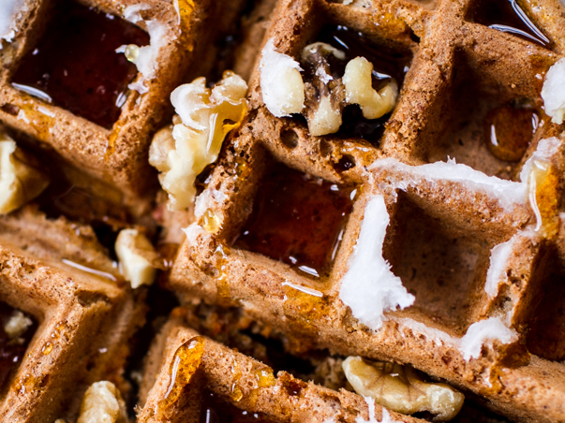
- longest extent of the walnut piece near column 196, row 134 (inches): 0.9
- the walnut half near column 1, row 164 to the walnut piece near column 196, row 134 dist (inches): 1.4
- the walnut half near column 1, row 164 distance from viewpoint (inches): 6.2
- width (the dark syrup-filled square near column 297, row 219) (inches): 0.8
